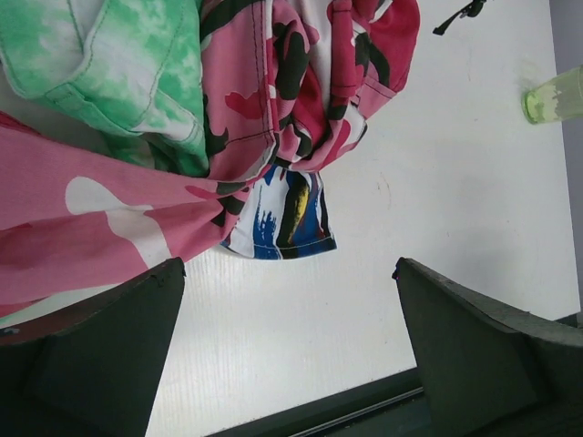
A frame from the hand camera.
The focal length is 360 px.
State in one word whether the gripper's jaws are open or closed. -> Open
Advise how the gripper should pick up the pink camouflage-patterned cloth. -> Pinch a raised fold of the fabric and lift slowly so that it doesn't drag the other cloths along.
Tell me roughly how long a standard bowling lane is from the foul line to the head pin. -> It is about 18.3 metres, or 60 feet, long.
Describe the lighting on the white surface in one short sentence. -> The lighting is soft and fairly even, with only faint shadows on the surface.
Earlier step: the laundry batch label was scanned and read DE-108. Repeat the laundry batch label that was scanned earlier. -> DE-108
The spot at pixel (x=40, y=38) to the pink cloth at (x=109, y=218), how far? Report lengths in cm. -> roughly 10.7 cm
